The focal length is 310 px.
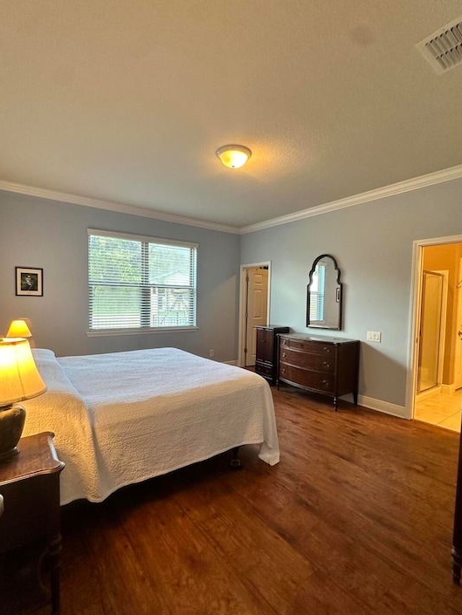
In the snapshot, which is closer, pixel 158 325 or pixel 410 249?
pixel 410 249

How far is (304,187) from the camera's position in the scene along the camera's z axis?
3778 mm

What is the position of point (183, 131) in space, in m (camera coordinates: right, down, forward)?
(-0.38, -1.43, 2.54)

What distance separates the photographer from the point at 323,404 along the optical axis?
4102 millimetres

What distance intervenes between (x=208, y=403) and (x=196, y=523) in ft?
2.42

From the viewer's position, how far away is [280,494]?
2.18 meters

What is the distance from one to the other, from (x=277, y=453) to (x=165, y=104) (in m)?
2.82

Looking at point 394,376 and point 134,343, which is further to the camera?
point 134,343

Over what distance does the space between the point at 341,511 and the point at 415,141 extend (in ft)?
9.76

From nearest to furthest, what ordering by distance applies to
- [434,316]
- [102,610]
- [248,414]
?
1. [102,610]
2. [248,414]
3. [434,316]

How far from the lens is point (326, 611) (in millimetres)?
1362

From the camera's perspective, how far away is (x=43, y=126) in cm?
258

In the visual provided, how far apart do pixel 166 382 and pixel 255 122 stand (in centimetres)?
215

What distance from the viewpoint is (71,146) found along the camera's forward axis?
2.92m

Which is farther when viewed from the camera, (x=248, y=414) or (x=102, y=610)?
(x=248, y=414)

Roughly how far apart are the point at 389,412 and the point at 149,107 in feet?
13.2

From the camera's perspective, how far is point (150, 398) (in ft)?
6.88

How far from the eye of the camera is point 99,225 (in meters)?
4.53

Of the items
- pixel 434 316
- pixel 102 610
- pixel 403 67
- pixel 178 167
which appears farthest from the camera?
pixel 434 316

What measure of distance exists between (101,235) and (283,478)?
3.97m

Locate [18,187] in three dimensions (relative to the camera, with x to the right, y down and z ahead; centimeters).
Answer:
(-265, -149, 391)

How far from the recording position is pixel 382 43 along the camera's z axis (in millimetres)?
1655

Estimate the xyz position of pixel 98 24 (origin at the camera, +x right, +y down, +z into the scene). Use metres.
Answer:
(-0.68, -1.45, 1.62)
